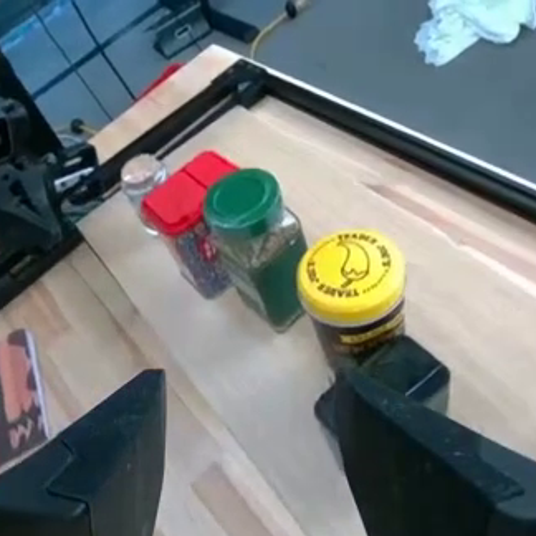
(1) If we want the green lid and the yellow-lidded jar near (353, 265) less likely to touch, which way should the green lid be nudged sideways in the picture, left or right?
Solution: left
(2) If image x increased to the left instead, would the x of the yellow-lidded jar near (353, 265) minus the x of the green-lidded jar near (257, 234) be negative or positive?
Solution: negative
